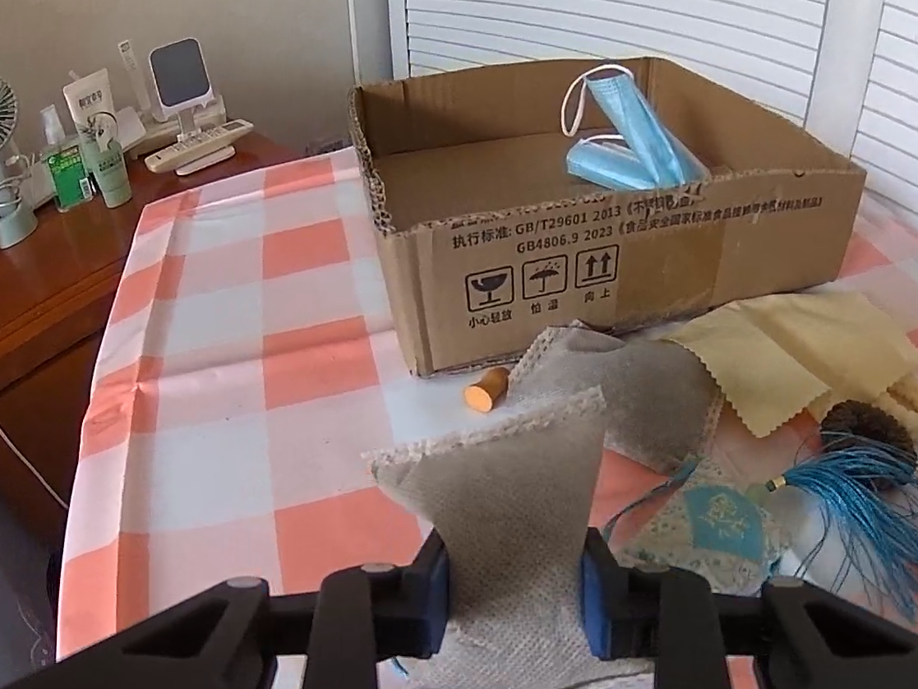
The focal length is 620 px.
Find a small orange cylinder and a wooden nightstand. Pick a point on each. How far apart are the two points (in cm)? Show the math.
Small orange cylinder: at (486, 392), depth ≈ 24.7 cm
Wooden nightstand: at (32, 304), depth ≈ 41.1 cm
Gap across the image ≈ 42.2 cm
Depth gap = 41.1 - 24.7 = 16.4 cm
Straight-line distance = √(gap across the image² + depth gap²) = √(42.2² + 16.4²) = 45.3 cm
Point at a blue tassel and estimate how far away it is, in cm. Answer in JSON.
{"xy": [863, 501], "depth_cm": 20.3}
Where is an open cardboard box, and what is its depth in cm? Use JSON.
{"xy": [607, 271], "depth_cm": 25.4}
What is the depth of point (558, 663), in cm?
12.7
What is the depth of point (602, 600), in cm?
10.0
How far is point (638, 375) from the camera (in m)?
0.232
